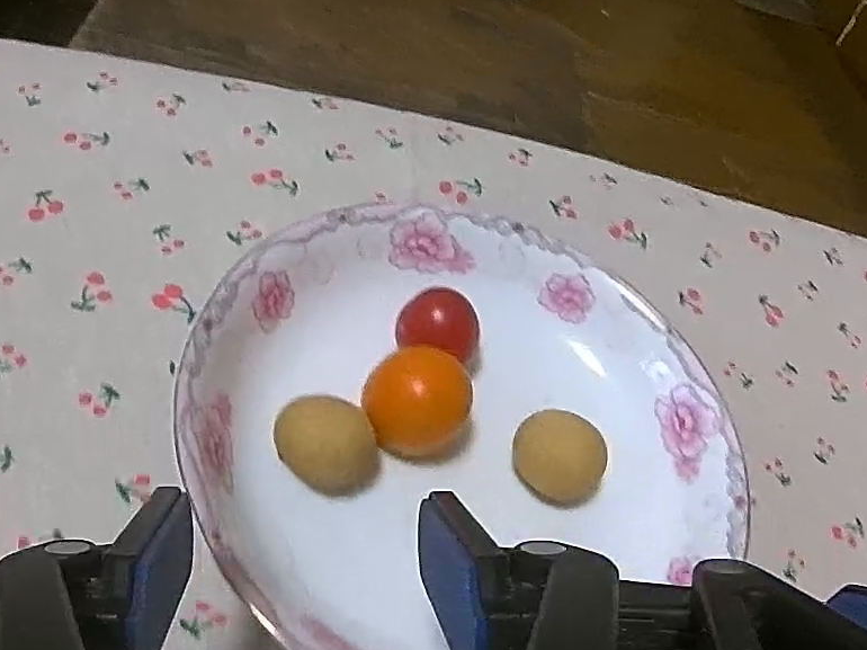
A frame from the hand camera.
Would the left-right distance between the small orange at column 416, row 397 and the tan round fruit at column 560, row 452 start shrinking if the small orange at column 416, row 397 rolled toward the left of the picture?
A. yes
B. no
B
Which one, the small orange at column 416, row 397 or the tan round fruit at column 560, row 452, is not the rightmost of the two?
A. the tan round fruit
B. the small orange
B
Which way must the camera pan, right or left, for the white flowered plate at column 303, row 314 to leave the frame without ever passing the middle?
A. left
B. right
B
